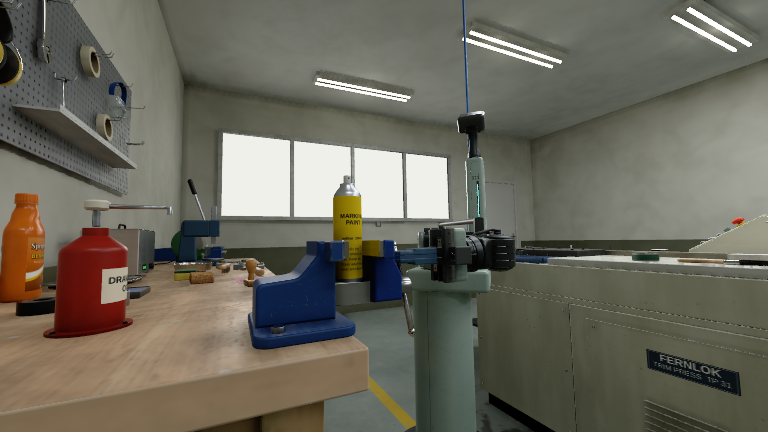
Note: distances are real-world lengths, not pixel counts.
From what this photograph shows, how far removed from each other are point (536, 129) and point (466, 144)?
50.83 inches

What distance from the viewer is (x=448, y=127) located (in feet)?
17.776

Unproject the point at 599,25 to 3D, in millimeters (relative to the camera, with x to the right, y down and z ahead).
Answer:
(1949, -1723, 2875)

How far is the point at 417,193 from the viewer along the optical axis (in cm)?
504.1

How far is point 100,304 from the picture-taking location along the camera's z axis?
46.2cm

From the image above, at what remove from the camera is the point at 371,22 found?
9.114ft

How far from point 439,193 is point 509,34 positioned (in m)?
2.631

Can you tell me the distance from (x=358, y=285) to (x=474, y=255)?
8.60 inches

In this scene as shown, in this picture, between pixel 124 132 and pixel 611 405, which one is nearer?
pixel 611 405

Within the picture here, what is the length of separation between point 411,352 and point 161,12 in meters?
3.559

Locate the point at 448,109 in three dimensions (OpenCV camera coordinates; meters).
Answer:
(0.950, -1.569, 4.683)

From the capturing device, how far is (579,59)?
342.3 cm

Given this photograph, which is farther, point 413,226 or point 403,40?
point 413,226

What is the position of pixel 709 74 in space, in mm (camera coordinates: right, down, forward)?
(3890, -1691, 3799)

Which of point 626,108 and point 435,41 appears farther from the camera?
point 626,108

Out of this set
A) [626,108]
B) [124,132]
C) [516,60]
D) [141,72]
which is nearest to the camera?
[124,132]

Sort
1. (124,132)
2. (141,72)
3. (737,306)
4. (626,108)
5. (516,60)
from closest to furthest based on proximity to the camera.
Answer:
1. (737,306)
2. (124,132)
3. (141,72)
4. (516,60)
5. (626,108)

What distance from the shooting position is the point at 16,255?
28.25 inches

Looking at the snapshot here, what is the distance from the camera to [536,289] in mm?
1613

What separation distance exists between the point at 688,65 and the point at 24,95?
5.376 m

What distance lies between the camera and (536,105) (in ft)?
15.093

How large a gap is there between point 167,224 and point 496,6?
3.481m

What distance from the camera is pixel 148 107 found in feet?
7.457
